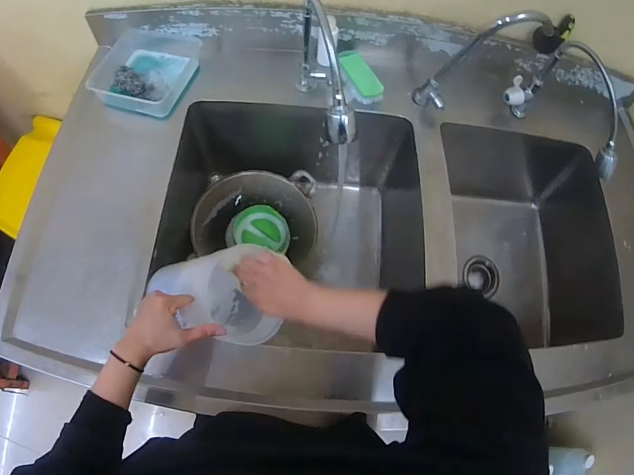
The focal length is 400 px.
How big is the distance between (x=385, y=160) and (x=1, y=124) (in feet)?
4.29

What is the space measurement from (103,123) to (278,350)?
55.1 cm

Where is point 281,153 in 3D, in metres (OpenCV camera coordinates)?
(-0.081, -0.195, 0.905)

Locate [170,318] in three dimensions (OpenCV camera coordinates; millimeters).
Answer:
(-163, 96, 425)

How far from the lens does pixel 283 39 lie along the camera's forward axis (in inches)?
29.64

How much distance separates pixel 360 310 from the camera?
0.47 meters

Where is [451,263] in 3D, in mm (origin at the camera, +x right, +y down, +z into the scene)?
(237, 50, 659)

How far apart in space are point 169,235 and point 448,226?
0.57 metres

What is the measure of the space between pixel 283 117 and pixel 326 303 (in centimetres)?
52.8

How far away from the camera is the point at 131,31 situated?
2.336 feet

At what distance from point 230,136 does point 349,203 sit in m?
0.34

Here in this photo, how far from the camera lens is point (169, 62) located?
750 mm

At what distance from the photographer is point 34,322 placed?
0.51m

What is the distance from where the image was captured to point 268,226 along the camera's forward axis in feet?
3.09

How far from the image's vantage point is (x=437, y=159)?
722 mm

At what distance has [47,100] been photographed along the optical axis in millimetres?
966

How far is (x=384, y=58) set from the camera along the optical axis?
32.21 inches
